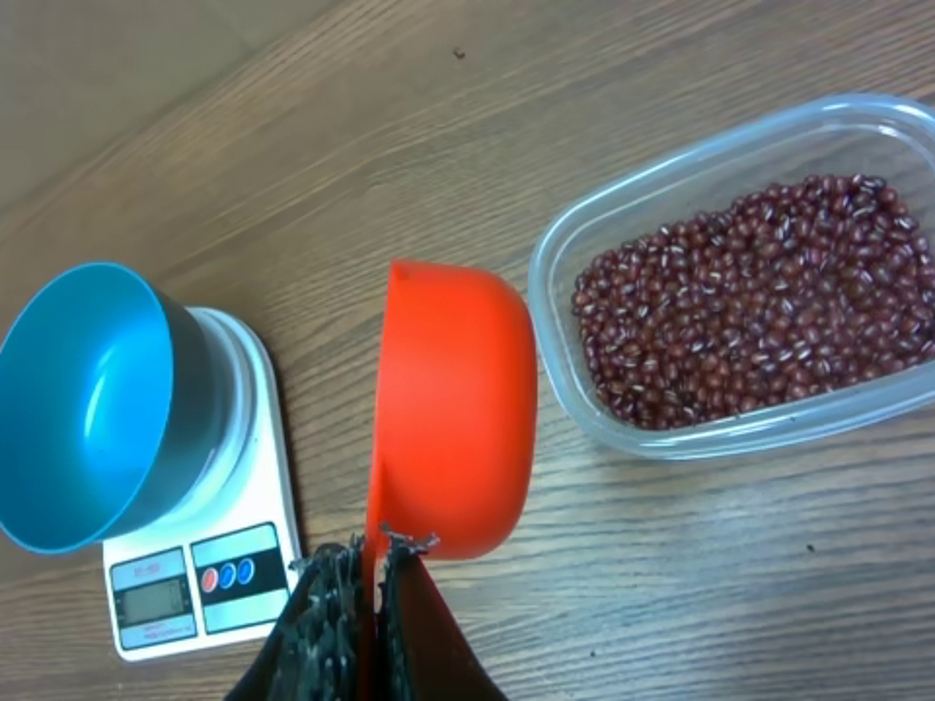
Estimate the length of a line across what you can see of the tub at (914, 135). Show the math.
Physical size ≈ 12.2 cm
Edge pixels: (728, 130), (823, 437)
Size in pixels = √((823 − 728)² + (437 − 130)²) = 321 px
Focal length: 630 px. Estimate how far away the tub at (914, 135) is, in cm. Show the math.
Depth = focal length × physical size ÷ size in pixels = 630 × 12.2 ÷ 321 = 23.9 cm
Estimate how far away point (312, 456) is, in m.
0.393
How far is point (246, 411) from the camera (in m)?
0.384
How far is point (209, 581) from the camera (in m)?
0.385
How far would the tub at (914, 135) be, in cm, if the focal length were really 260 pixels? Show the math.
Depth = focal length × physical size ÷ size in pixels = 260 × 12.2 ÷ 321 = 9.9 cm
